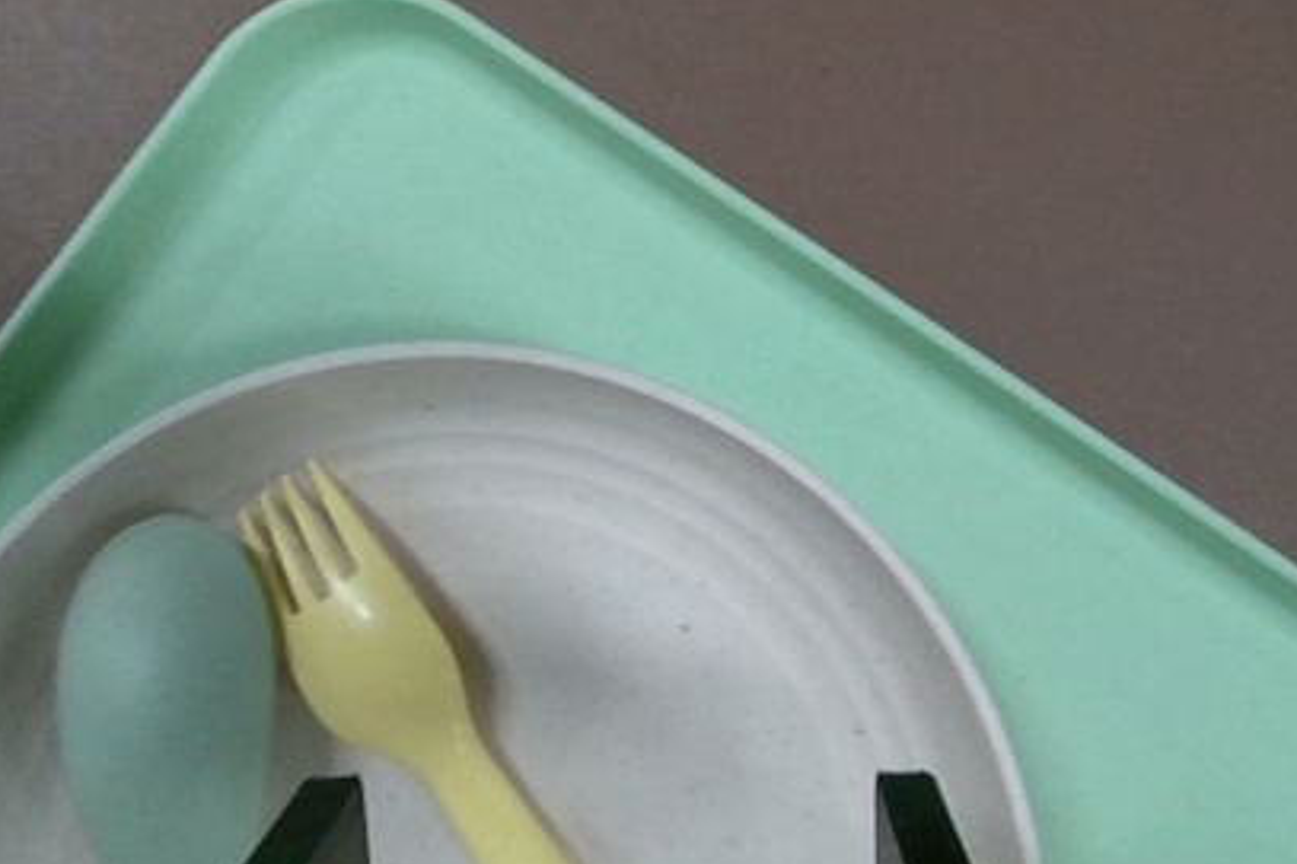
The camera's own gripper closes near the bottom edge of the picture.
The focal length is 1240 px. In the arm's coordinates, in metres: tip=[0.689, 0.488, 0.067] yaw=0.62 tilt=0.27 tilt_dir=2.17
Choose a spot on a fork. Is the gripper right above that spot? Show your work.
Fork: pixel (441, 738)
Where the gripper would land: (638, 760)
Offset right in the image ~ -0.033 m
Offset up in the image ~ 0.006 m
Image right, in the arm's axes = (cos(yaw), sin(yaw)) = (cos(0.62), sin(0.62)) = (0.814, 0.581)
Image up, in the arm's axes = (-sin(yaw), cos(yaw)) = (-0.581, 0.814)
Move = offset right * image right + offset up * image up = -0.033 * (0.814, 0.581) + 0.006 * (-0.581, 0.814) = (-0.030, -0.014) m
Target = tip + move = (0.689, 0.488) + (-0.030, -0.014) = (0.659, 0.474) m
Length of the move = sqrt((-0.030)**2 + (-0.014)**2) = 0.033 m
Lined up (within 0.02 m)? 0.033 >= 0.02, so no
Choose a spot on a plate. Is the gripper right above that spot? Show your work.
Plate: pixel (728, 629)
Where the gripper would land: (638, 760)
Offset right in the image ~ 0.018 m
Offset up in the image ~ 0.023 m
Image right, in the arm's axes = (cos(yaw), sin(yaw)) = (cos(0.62), sin(0.62)) = (0.814, 0.581)
Image up, in the arm's axes = (-sin(yaw), cos(yaw)) = (-0.581, 0.814)
Move = offset right * image right + offset up * image up = 0.018 * (0.814, 0.581) + 0.023 * (-0.581, 0.814) = (0.001, 0.029) m
Target = tip + move = (0.689, 0.488) + (0.001, 0.029) = (0.690, 0.517) m
Length of the move = sqrt(0.001**2 + 0.029**2) = 0.029 m
Lined up (within 0.02 m)? 0.029 >= 0.02, so no
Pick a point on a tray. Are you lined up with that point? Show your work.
Tray: pixel (1174, 661)
Where the gripper would land: (638, 760)
Offset right in the image ~ 0.101 m
Offset up in the image ~ 0.015 m
Image right, in the arm's axes = (cos(yaw), sin(yaw)) = (cos(0.62), sin(0.62)) = (0.814, 0.581)
Image up, in the arm's axes = (-sin(yaw), cos(yaw)) = (-0.581, 0.814)
Move = offset right * image right + offset up * image up = 0.101 * (0.814, 0.581) + 0.015 * (-0.581, 0.814) = (0.073, 0.071) m
Target = tip + move = (0.689, 0.488) + (0.073, 0.071) = (0.762, 0.559) m
Length of the move = sqrt(0.073**2 + 0.071**2) = 0.102 m
Lined up (within 0.02 m)? 0.102 >= 0.02, so no
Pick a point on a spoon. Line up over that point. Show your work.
Spoon: pixel (164, 674)
Where the gripper would land: (638, 760)
Offset right in the image ~ -0.074 m
Offset up in the image ~ 0.018 m
Image right, in the arm's axes = (cos(yaw), sin(yaw)) = (cos(0.62), sin(0.62)) = (0.814, 0.581)
Image up, in the arm's axes = (-sin(yaw), cos(yaw)) = (-0.581, 0.814)
Move = offset right * image right + offset up * image up = -0.074 * (0.814, 0.581) + 0.018 * (-0.581, 0.814) = (-0.071, -0.028) m
Target = tip + move = (0.689, 0.488) + (-0.071, -0.028) = (0.618, 0.460) m
Length of the move = sqrt((-0.071)**2 + (-0.028)**2) = 0.076 m
Lined up to begin with (within 0.02 m)? 0.076 >= 0.02, so no
